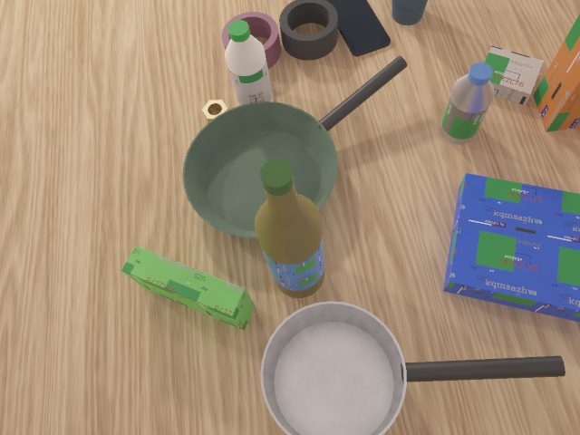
camera range to point (220, 198)	788 mm.
nearest pick (the pan located at (260, 140), the box located at (189, 287))	The box.
range to the bottle located at (247, 65)	745 mm.
depth to the pot located at (358, 372)	661 mm.
point (237, 44) camera depth	726 mm.
how much farther point (46, 14) is than point (241, 157)	185 mm.
closer one (point (161, 202), point (526, 352))	Point (526, 352).
